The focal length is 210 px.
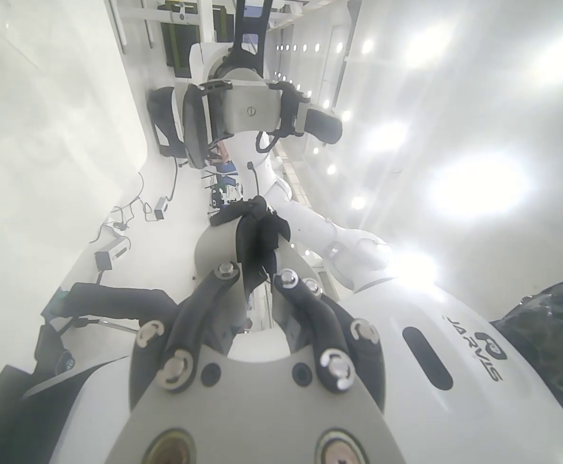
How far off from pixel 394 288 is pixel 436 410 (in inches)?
6.31

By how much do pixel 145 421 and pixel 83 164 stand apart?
42.2cm

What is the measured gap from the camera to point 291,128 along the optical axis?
0.687 feet

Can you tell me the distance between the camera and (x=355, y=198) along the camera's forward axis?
5.095m

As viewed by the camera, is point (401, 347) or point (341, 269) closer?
point (401, 347)

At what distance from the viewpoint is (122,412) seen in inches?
9.81

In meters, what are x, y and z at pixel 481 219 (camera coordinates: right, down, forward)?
(2.821, -0.202, 3.322)

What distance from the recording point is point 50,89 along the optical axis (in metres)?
0.250

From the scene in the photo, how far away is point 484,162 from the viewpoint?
3.203 metres

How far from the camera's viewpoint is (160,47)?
2174 mm

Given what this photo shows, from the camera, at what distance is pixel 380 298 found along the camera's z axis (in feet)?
1.211

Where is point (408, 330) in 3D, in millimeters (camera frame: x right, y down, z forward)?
(171, 133, 316)

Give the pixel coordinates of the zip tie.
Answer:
(258,230)

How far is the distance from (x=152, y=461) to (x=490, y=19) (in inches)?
195.39

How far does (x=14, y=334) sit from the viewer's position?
0.689 ft

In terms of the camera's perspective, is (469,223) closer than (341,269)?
No

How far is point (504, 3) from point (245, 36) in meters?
4.740

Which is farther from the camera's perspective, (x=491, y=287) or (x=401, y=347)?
(x=491, y=287)
